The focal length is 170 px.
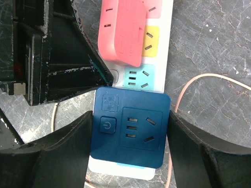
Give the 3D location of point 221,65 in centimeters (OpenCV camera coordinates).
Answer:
(11.8, -3.5, 20.2)

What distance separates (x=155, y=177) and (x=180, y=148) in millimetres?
139

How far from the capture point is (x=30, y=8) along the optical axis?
109mm

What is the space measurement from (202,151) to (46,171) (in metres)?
0.065

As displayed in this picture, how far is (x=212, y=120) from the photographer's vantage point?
0.677 feet

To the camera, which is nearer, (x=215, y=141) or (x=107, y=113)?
(x=215, y=141)

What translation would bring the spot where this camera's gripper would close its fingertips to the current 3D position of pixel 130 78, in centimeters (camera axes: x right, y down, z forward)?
(0.2, -3.5, 4.0)

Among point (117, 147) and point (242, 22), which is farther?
point (242, 22)

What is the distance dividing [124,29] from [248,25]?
160mm

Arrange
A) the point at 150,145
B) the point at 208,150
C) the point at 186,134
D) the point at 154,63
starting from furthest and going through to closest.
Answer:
the point at 154,63 → the point at 150,145 → the point at 186,134 → the point at 208,150

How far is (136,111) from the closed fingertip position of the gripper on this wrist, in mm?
21

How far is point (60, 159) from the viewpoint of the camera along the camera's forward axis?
0.079 meters

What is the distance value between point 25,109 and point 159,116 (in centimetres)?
20.2

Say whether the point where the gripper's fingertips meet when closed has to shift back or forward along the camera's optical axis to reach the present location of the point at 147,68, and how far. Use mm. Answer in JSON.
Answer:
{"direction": "forward", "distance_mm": 36}

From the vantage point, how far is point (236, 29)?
7.81 inches

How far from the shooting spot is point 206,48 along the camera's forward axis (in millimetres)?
204

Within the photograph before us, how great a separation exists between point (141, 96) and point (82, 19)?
0.155m

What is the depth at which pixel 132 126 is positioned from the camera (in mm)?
130

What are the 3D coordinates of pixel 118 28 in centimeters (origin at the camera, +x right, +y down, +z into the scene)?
(-0.5, -5.2, 13.7)

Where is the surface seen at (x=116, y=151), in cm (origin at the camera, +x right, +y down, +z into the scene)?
(-0.7, 4.5, 13.2)

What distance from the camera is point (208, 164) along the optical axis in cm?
6.5

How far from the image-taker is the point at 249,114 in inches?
7.86

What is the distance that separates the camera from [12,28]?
3.99 inches

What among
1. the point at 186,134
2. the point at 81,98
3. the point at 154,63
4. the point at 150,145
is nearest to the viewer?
the point at 186,134

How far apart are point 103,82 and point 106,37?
0.048 m

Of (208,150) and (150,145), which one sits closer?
(208,150)

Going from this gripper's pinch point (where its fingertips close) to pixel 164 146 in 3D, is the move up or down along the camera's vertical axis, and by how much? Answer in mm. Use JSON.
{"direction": "down", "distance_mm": 23}
